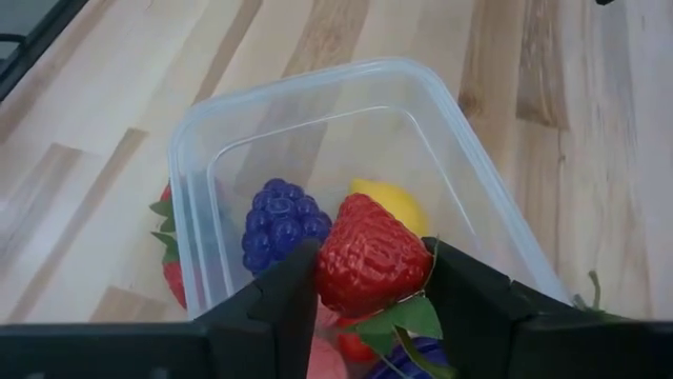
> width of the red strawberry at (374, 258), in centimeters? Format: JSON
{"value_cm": 2.7}
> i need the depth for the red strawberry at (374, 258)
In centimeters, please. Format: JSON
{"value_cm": 8.6}
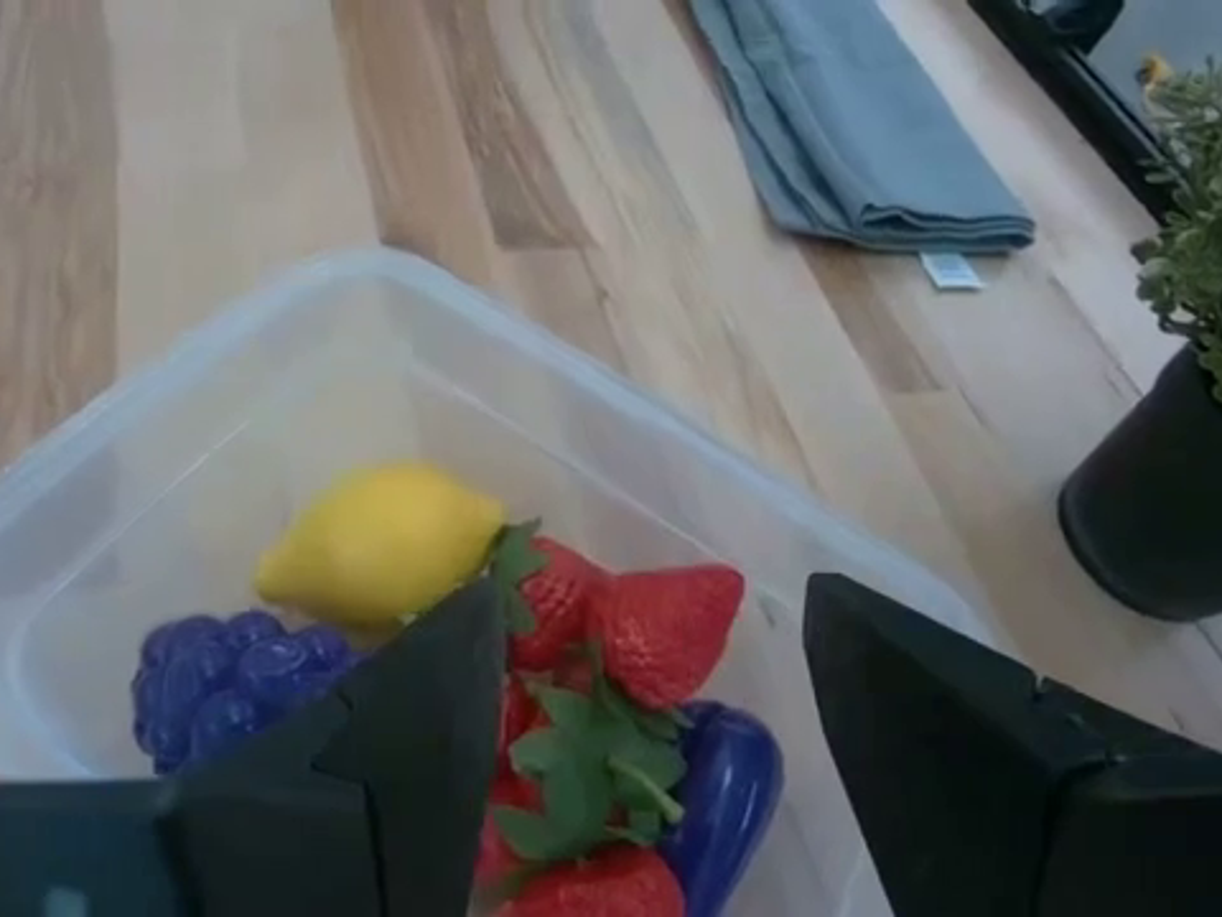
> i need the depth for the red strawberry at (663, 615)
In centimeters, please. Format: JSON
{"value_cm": 18.3}
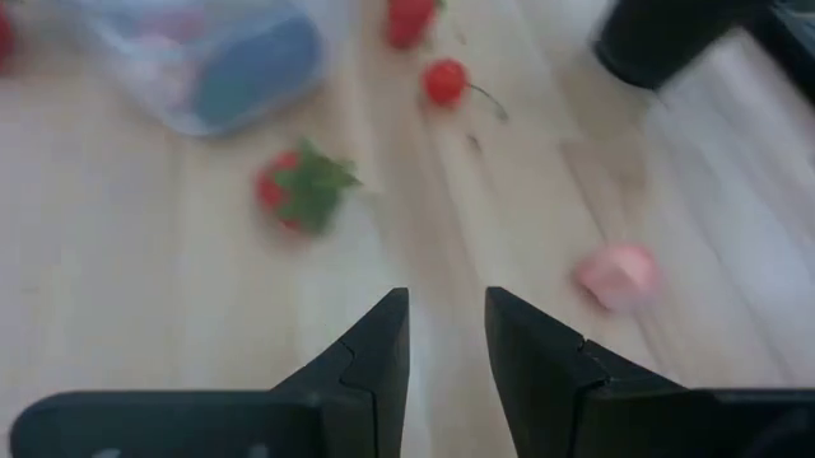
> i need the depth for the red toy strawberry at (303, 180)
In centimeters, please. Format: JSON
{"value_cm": 16.1}
